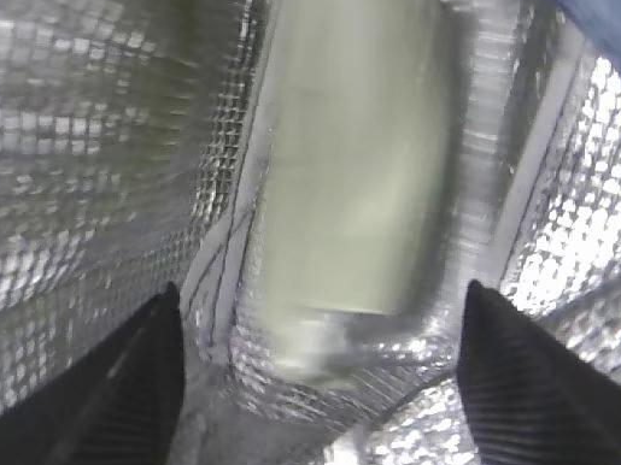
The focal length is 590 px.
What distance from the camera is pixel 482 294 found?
11.4 centimetres

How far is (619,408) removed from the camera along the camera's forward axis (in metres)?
0.078

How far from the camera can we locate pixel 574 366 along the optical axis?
8.8cm

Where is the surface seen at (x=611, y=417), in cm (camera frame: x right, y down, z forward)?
(3.8, 2.3, 7.6)

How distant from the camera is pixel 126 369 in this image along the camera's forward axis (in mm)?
91

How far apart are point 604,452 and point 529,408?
2.0 centimetres

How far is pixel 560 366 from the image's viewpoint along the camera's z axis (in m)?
0.088

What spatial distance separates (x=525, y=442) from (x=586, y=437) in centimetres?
2.0

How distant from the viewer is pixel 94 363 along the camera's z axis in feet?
0.301

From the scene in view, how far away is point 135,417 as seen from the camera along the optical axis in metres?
0.095

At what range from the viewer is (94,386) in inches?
3.35

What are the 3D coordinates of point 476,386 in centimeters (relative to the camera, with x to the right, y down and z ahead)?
(3.1, 2.9, 11.1)

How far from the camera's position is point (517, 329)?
9.9cm

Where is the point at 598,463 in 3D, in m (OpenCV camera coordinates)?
(0.033, 0.026, 0.068)
